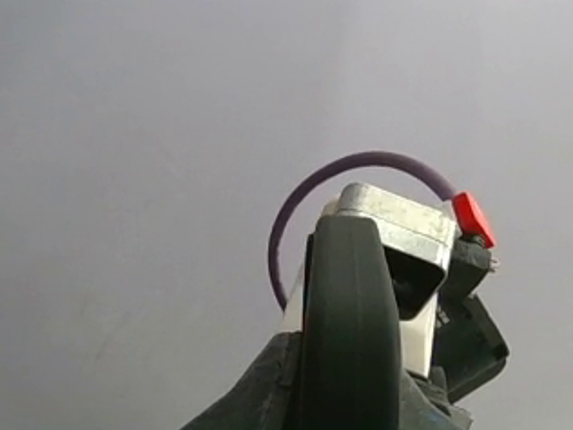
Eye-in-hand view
Looking through the camera, pixel (194, 102) is about 735 millimetres away.
When pixel (396, 394) and pixel (396, 102) are compared by camera distance, the farther is pixel (396, 102).
In camera coordinates, pixel (247, 345) has a depth of 766 millimetres.
The camera is separated from pixel (474, 312) by 316 millimetres.
Pixel (247, 345) and pixel (474, 312) sit about 477 millimetres from each other.
The camera is separated from pixel (104, 48) by 733 millimetres.
Pixel (564, 153) has a depth from the camera of 747 millimetres.
The distance separating pixel (396, 394) and pixel (396, 102) is roughly 663 millimetres.
